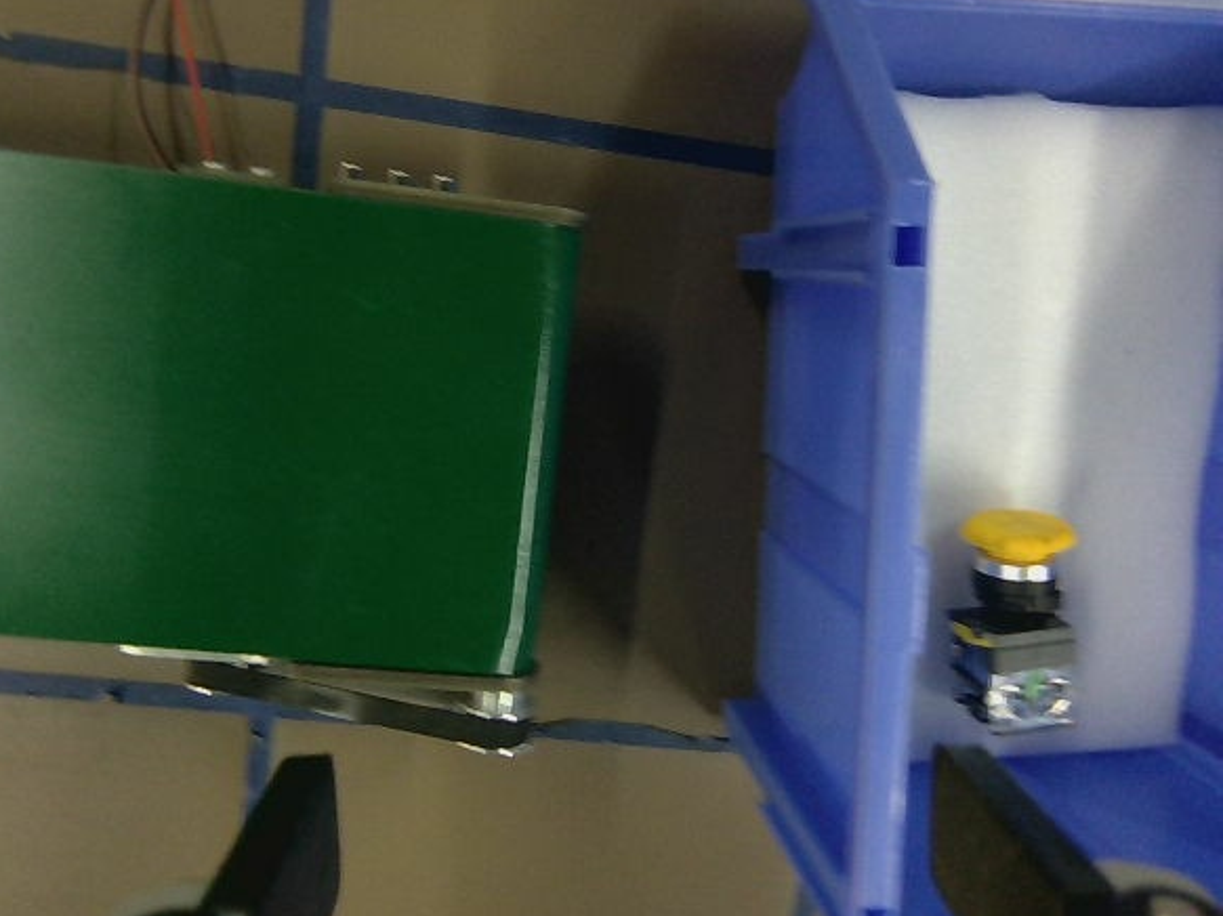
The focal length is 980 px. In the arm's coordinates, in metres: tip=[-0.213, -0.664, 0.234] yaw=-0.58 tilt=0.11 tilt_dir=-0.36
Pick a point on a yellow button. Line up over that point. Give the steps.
Yellow button: pixel (1009, 534)
Going straight down, the gripper lands at: (541, 551)
Gap right in the picture ≈ 0.178 m
Gap up in the picture ≈ -0.008 m
Picture right, in the arm's axes = (cos(yaw), sin(yaw)) = (cos(-0.58), sin(-0.58)) = (0.836, -0.548)
Picture up, in the arm's axes = (-sin(yaw), cos(yaw)) = (0.548, 0.836)
Move = gap right · picture right + gap up · picture up = 0.178 · (0.836, -0.548) + (-0.008) · (0.548, 0.836) = (0.144, -0.104) m
Target = tip + move = (-0.213, -0.664) + (0.144, -0.104) = (-0.069, -0.768) m
Distance to move = √(0.144² + (-0.104)²) = 0.178 m
Lined up before moving (within 0.02 m)? 0.178 ≥ 0.02, so no
